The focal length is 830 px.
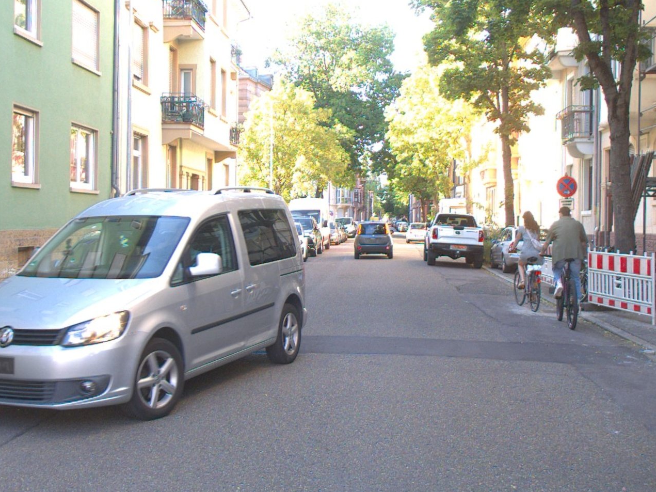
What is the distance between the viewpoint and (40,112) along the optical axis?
18.0 meters

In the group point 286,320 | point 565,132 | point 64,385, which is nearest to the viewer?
point 64,385

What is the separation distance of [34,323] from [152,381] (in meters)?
1.00

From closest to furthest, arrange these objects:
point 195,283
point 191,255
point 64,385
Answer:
point 64,385 → point 195,283 → point 191,255

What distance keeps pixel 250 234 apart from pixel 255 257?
0.22m

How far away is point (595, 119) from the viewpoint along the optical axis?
2978 centimetres

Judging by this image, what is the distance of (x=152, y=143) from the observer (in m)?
26.7

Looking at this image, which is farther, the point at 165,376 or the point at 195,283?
the point at 195,283

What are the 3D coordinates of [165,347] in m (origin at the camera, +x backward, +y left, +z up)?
(-6.63, 1.30, -0.77)

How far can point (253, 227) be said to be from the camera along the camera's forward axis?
8.31 m

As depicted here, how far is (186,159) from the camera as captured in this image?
101ft

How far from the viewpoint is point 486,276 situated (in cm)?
2496

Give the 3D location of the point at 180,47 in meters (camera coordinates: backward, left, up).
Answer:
(-29.77, 5.35, 6.86)

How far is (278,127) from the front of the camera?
58.1 meters

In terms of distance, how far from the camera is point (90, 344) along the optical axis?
6169 millimetres

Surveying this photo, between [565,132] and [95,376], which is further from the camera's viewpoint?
[565,132]

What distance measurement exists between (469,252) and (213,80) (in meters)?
11.5

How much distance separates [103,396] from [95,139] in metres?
16.6

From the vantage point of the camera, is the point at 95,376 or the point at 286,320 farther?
the point at 286,320

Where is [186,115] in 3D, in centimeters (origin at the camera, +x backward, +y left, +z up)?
(-2783, 480, 418)

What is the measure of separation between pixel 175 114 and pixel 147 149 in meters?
2.28

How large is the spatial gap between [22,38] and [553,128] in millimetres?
26981

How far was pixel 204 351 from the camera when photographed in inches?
282
